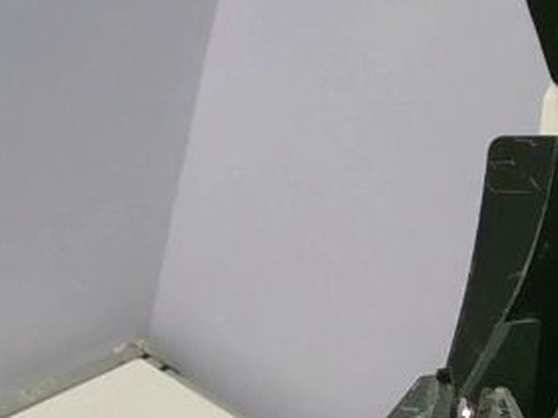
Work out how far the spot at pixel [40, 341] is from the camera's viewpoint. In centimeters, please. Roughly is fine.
It's roughly 98 cm from the lens.
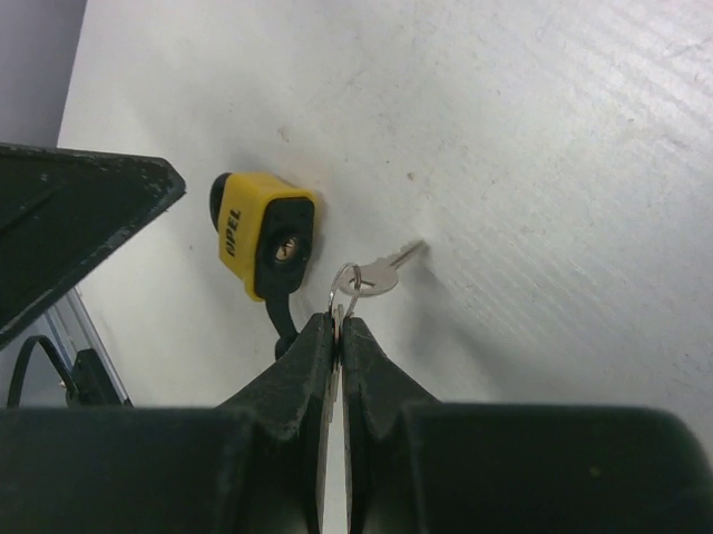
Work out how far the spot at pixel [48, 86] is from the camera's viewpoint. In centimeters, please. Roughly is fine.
It's roughly 40 cm from the lens.
